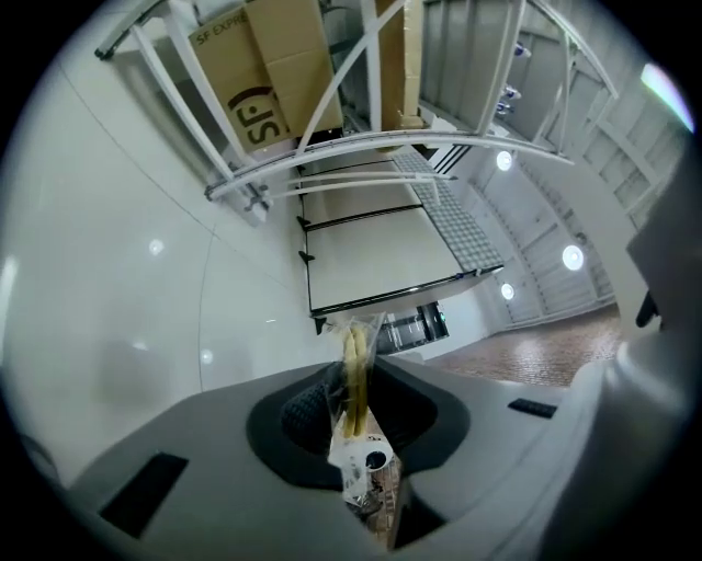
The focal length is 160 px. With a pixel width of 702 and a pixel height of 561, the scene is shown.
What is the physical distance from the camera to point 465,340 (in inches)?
195.77

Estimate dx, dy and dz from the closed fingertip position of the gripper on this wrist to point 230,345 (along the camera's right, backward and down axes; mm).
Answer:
(-374, -301, 153)

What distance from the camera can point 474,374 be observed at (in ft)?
8.02

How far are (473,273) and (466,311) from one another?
5364 mm

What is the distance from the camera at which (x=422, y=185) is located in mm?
1752

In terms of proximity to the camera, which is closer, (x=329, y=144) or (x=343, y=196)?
(x=329, y=144)

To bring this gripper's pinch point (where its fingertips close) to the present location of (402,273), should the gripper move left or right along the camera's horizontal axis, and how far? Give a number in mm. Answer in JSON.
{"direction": "right", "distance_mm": 390}

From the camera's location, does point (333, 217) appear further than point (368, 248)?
Yes

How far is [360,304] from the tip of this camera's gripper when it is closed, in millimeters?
1145

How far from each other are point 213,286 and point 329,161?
2.42 metres

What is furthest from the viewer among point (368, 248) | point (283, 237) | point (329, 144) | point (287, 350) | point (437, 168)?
point (437, 168)

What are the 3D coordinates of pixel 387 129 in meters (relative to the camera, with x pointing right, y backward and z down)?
(0.110, -0.411, -0.463)

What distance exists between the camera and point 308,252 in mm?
1515

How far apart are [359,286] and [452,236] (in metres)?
1.01

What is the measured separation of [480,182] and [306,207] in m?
6.69

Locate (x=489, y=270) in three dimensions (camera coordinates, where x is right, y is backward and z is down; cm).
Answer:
(121.9, -122.8, -6.3)

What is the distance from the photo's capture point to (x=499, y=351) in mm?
2994

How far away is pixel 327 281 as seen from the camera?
1346mm

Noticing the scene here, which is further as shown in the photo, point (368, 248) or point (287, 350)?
point (368, 248)

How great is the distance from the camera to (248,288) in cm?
57.8

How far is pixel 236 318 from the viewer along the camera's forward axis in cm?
47.1

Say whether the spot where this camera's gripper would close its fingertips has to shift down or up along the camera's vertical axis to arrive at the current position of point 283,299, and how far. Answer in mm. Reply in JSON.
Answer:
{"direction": "down", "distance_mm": 71}

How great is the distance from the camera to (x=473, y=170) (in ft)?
14.79

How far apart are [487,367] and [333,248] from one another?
357.1cm

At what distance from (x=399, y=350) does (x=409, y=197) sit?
5.04 metres

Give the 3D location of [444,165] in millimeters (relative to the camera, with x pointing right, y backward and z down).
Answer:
(2284, -3344, -2769)

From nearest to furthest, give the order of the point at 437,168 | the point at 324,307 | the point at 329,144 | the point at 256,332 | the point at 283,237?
the point at 329,144, the point at 256,332, the point at 283,237, the point at 324,307, the point at 437,168
